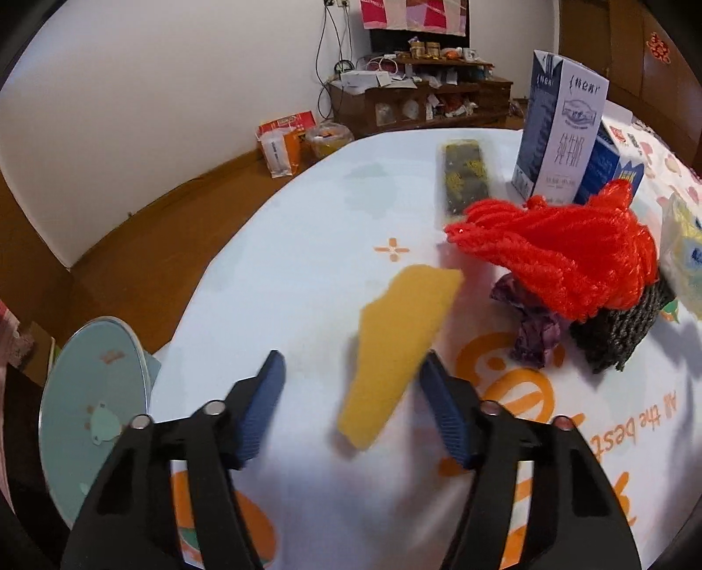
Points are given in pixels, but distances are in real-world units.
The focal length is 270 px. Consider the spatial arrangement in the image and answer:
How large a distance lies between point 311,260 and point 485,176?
0.149 metres

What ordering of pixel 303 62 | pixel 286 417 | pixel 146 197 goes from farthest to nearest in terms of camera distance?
pixel 146 197, pixel 303 62, pixel 286 417

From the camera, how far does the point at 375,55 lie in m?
1.281

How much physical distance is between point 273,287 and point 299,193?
9.5cm

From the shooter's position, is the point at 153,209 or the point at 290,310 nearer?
the point at 290,310

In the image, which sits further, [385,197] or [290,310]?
[385,197]

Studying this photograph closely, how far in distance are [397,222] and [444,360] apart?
0.316 ft

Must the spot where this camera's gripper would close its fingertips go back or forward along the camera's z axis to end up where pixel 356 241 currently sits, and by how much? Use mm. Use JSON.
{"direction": "forward", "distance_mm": 38}

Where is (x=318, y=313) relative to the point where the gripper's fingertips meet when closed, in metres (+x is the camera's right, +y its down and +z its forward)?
(-0.017, -0.022, 0.010)

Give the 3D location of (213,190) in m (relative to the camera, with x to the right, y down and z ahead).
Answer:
(-0.882, -0.627, 1.491)

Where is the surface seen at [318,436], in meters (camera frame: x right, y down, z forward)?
(-0.014, 0.064, 0.104)

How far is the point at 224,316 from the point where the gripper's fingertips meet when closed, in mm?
76

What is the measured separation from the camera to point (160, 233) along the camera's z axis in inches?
52.02

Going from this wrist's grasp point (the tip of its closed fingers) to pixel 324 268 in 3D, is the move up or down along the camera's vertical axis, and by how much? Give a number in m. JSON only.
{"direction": "up", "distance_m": 0.046}

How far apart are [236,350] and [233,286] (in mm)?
45

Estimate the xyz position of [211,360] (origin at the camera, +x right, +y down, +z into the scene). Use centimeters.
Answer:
(-7.5, 3.9, 12.8)

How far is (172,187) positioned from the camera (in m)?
1.486

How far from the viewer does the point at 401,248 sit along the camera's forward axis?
0.535 feet

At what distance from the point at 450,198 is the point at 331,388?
15.4 cm

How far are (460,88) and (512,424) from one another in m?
2.085

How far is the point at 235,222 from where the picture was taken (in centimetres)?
125.2

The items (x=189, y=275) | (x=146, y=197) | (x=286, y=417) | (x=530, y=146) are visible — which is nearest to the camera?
(x=286, y=417)

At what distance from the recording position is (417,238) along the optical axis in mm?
167

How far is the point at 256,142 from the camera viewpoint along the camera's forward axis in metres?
1.574

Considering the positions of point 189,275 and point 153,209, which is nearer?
point 189,275

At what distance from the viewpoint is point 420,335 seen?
9.8 cm

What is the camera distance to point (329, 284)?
151mm
